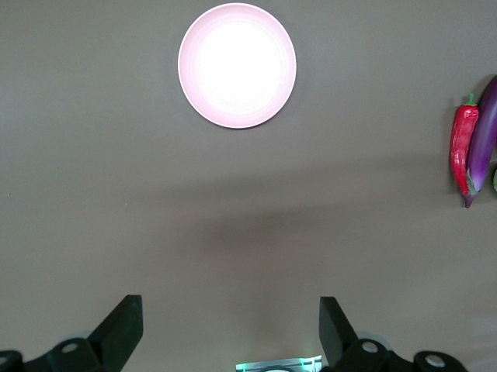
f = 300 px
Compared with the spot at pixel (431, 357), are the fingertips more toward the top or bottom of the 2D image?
top
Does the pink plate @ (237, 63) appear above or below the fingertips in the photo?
above
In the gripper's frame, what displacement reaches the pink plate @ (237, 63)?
1.4 centimetres left, 24.6 centimetres up and 37.2 centimetres forward
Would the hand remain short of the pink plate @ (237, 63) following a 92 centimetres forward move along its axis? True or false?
false
